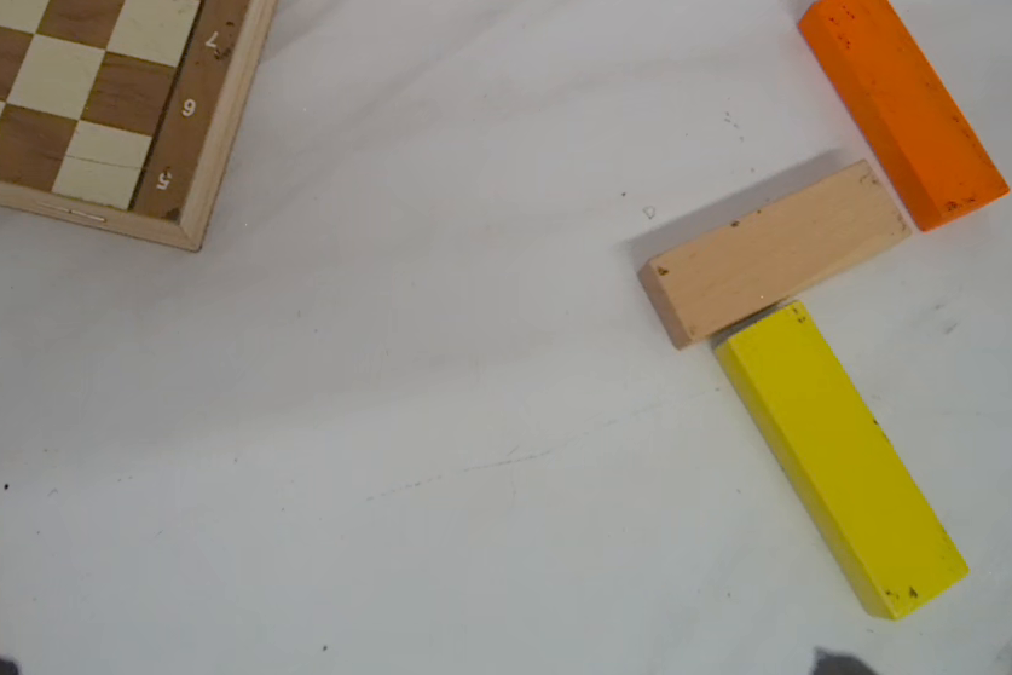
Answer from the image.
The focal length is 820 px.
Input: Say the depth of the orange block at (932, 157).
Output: Looks like 28.7 cm.
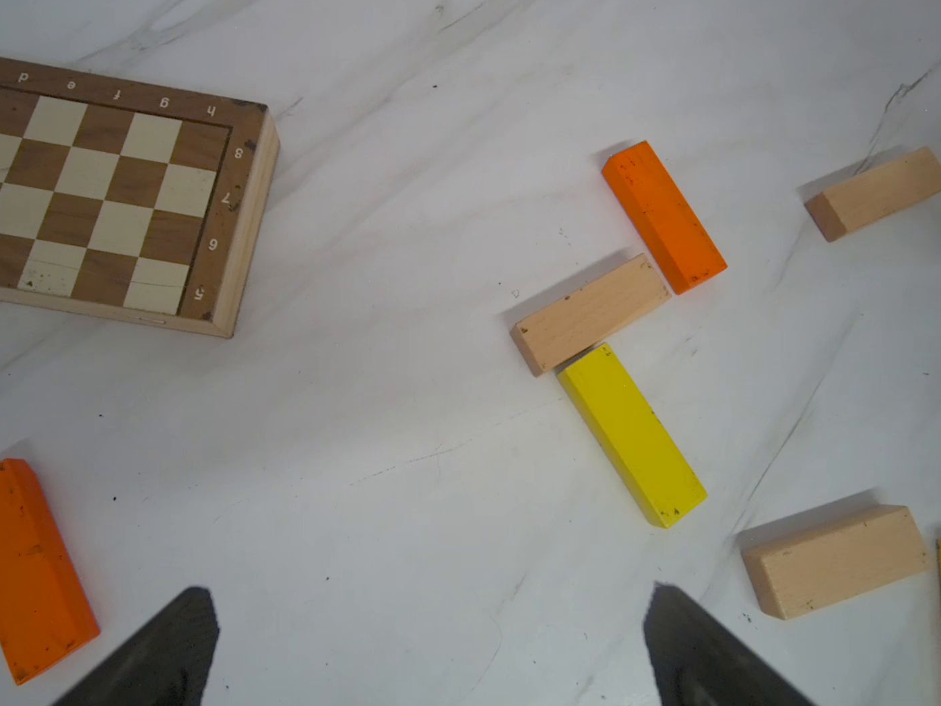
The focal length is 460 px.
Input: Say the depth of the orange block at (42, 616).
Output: Looks like 19.9 cm.
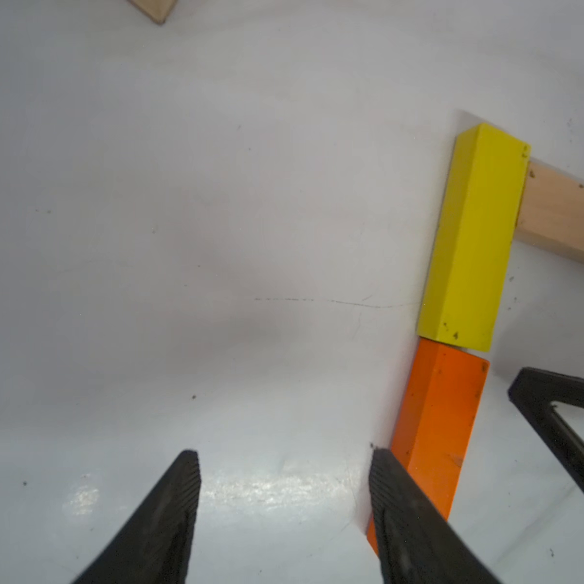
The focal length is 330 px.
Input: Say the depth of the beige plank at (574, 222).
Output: Looks like 15.4 cm.
